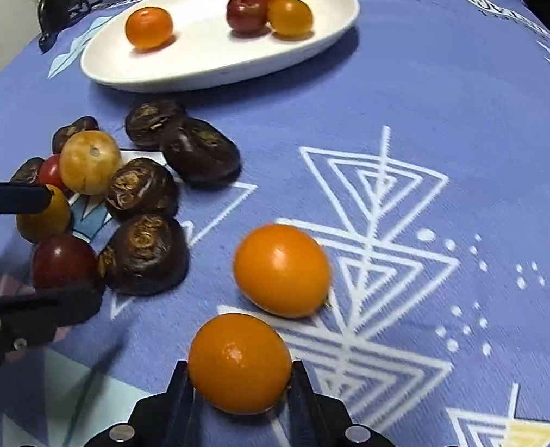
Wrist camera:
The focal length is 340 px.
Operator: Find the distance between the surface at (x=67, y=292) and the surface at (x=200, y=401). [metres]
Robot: 0.070
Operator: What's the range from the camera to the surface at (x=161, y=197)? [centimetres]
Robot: 16.9
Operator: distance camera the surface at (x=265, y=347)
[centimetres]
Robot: 9.9
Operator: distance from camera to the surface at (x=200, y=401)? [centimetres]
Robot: 12.2
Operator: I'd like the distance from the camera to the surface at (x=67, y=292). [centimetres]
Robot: 10.2
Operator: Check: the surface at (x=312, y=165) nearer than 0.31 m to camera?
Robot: yes
